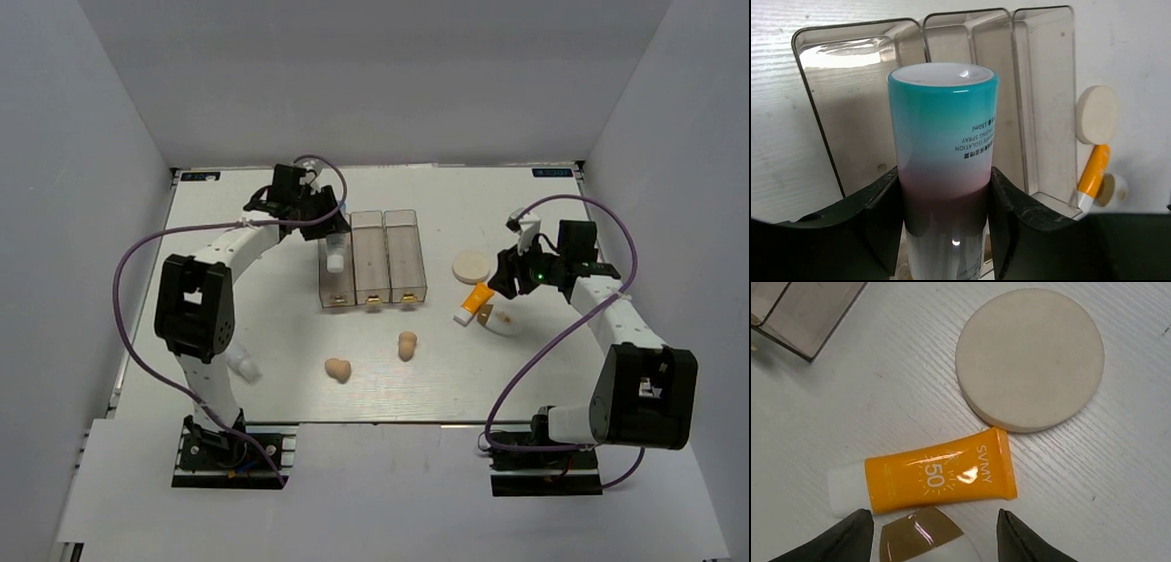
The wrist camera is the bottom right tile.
Could you estimate how far the round cream puff at (1029,357) is from the fingertips of the gripper, in inches? Answer: 5.2 inches
Ignoring left-right and up-down, how far ahead of the fingers along the gripper's pointing direction is the orange-white tube at (930,476), in inches? Answer: 2.6 inches
